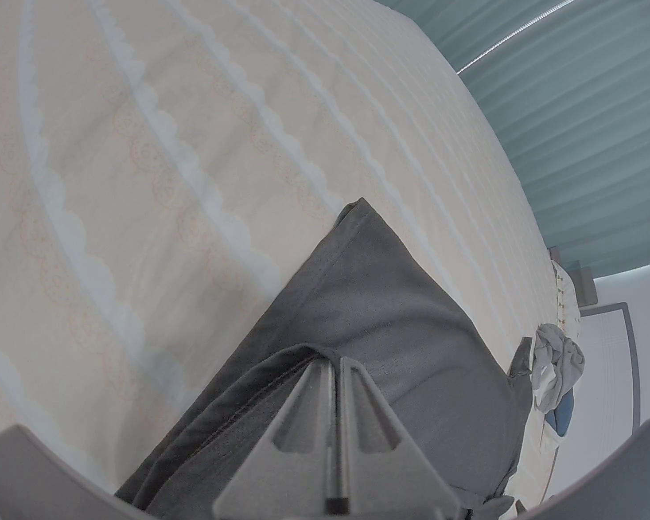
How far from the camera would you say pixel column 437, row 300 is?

20.6 cm

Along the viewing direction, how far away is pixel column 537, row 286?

58.8 cm

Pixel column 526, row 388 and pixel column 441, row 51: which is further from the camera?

pixel column 441, row 51

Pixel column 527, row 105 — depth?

81.2 cm

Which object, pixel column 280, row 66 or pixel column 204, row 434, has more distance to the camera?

pixel column 280, row 66

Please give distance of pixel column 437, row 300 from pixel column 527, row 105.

144.2 cm

